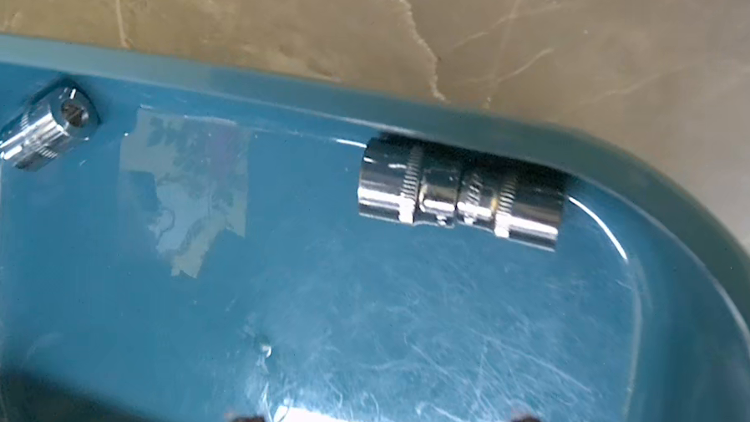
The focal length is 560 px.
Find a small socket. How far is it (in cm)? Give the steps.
Pixel: (48, 136)
Edge pixels: (6, 160), (87, 96)
Apparent size = √((87 − 6)² + (160 − 96)²) = 103 px
Physical size ≈ 3.2 cm
Depth = focal length × physical size / apparent size = 560 × 3.2 / 103 = 17.4 cm
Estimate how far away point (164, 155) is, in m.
0.181
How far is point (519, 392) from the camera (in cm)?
15.6
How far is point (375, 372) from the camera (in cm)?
16.7
